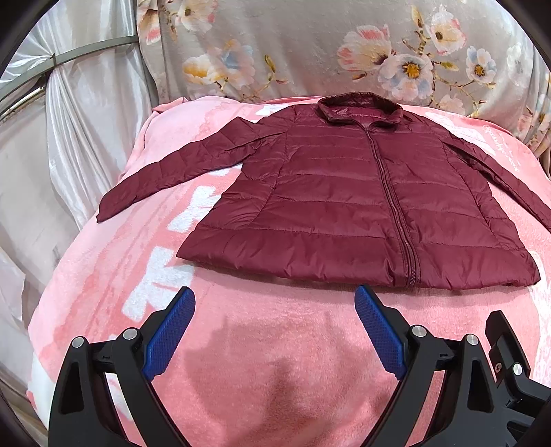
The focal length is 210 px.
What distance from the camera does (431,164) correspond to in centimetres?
31.8

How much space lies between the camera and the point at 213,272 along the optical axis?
242mm

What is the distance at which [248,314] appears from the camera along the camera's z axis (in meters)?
0.202

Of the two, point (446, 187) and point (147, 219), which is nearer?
point (446, 187)

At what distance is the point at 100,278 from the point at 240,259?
257 mm

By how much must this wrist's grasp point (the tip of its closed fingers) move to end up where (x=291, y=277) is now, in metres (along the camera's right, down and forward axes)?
(0.015, 0.009, 0.063)

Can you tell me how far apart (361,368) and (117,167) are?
0.740m

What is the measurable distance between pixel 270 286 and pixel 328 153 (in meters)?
0.272

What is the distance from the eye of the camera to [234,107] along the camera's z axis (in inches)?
23.41

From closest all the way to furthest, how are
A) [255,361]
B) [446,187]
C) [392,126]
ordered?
1. [255,361]
2. [446,187]
3. [392,126]

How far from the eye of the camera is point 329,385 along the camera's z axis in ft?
0.466

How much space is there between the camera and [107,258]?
0.280 m

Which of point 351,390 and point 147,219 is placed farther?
point 147,219

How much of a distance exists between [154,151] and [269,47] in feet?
1.556

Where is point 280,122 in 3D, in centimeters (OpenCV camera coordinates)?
(1.0, -28.3, 50.6)

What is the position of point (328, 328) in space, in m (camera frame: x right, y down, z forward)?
(0.048, 0.091, 0.181)

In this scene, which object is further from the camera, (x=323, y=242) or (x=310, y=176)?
(x=310, y=176)

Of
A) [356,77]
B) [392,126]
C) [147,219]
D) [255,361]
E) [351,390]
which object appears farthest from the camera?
[356,77]

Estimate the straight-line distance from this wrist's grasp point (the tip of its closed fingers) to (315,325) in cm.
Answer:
8.6

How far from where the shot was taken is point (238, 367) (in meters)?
0.164

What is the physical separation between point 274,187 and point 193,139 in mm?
346

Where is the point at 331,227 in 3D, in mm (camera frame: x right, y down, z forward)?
(60, -3, 228)

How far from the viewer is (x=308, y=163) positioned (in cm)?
35.0

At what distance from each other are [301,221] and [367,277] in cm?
10.2

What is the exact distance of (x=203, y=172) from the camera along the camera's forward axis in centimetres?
40.2

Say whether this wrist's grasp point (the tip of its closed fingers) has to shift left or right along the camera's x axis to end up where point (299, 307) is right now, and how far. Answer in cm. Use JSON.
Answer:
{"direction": "right", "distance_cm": 2.3}

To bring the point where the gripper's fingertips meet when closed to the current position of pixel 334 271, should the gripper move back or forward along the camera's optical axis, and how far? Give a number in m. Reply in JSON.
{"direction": "forward", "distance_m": 0.053}
